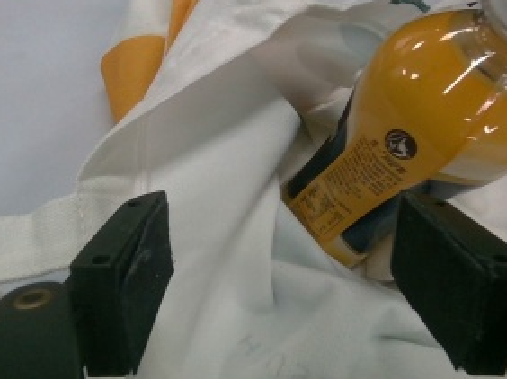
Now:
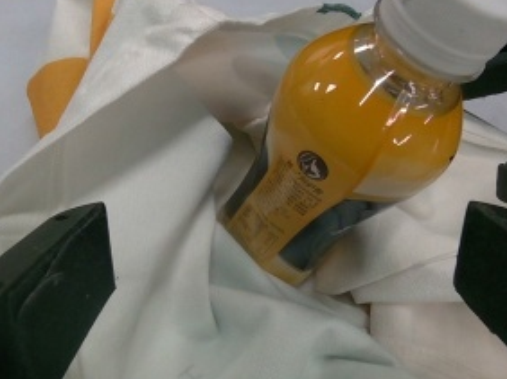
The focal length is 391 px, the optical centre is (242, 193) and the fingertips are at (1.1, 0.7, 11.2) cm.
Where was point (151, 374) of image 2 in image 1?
[213, 339]
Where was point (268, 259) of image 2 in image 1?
[329, 239]
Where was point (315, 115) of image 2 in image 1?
[409, 95]
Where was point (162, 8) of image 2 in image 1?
out of view
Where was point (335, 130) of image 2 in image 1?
[429, 109]
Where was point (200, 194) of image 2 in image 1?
[269, 172]
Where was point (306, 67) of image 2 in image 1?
[399, 49]
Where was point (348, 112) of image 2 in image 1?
[445, 93]
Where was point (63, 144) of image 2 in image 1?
[149, 114]
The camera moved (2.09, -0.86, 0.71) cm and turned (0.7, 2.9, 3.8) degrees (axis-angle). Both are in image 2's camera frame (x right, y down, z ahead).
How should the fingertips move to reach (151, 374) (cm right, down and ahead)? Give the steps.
In image 1: (213, 339)
Lens distortion: small
Corrected for the turn = (213, 339) rotated by (-0.7, -2.9, -3.8) degrees = (203, 347)
Disparity in x = 203 - 151 = 52 px
Pixels from centre = 203 - 242 = -39 px
Depth = (focal length · move right - pixels from centre · move ahead) / disparity = (391 · 2.09 - (-39) · 0.71) / 52 = (817.19 - (-27.69)) / 52 = 844.88 / 52 = 16.2 cm
Right of the camera = (x - centre x) · depth / focal length = (151 - 242) · 16.2 / 391 = -3.8 cm
Down from the camera = (y - centre y) · depth / focal length = (374 - 193) · 16.2 / 391 = 7.5 cm
Offset = (right, down, depth) - fingertips = (-3.8, 7.5, 16.2) - (1.1, 0.7, 11.2) = (-4.9, 6.8, 5.0) cm
If I closed now, would that point be between the fingertips? no
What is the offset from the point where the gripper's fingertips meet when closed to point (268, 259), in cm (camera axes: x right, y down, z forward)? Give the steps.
In image 1: (329, 239)
Lens distortion: small
Corrected for the turn = (329, 239) rotated by (-0.7, -2.9, -3.8) degrees = (312, 238)
Disparity in x = 312 - 268 = 44 px
Pixels from centre = 312 - 242 = 70 px
Depth = (focal length · move right - pixels from centre · move ahead) / disparity = (391 · 2.09 - 70 · 0.71) / 44 = (817.19 - 49.7) / 44 = 767.49 / 44 = 17.4 cm
Right of the camera = (x - centre x) · depth / focal length = (268 - 242) · 17.4 / 391 = 1.2 cm
Down from the camera = (y - centre y) · depth / focal length = (259 - 193) · 17.4 / 391 = 2.9 cm
Offset = (right, down, depth) - fingertips = (1.2, 2.9, 17.4) - (1.1, 0.7, 11.2) = (0.1, 2.2, 6.2) cm
If I closed now, would that point be between the fingertips? no
